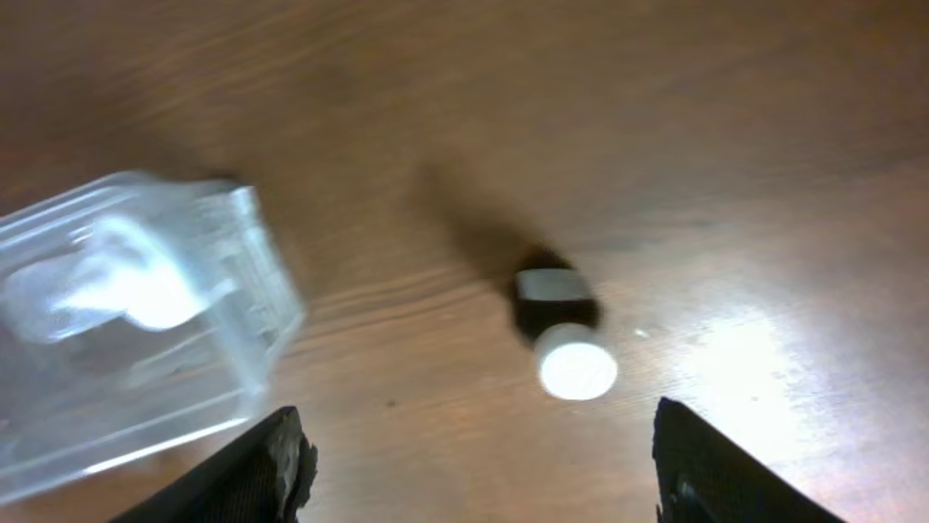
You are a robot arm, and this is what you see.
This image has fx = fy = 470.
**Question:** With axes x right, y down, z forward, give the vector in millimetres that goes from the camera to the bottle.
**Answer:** (56, 53, 209)

